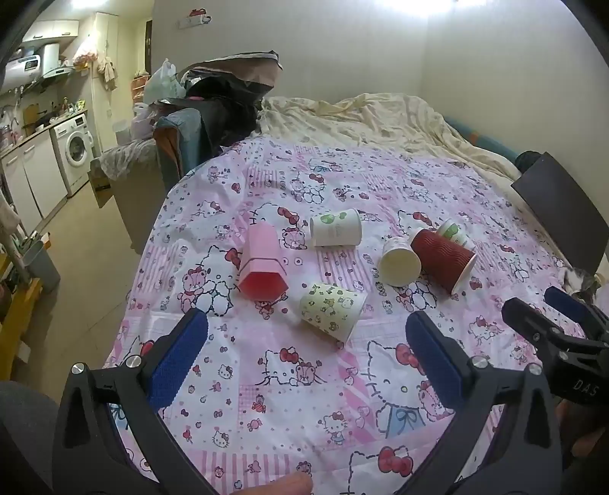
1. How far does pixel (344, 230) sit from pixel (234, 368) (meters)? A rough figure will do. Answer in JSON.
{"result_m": 0.28}
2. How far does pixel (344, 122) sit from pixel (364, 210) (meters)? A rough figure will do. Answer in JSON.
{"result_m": 0.99}
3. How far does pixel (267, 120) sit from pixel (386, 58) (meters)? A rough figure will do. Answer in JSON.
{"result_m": 1.09}
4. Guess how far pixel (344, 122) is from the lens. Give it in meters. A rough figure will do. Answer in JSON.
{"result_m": 1.27}
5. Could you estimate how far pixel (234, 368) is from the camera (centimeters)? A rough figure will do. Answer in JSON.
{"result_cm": 23}
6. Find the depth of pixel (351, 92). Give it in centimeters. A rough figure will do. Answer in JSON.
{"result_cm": 142}
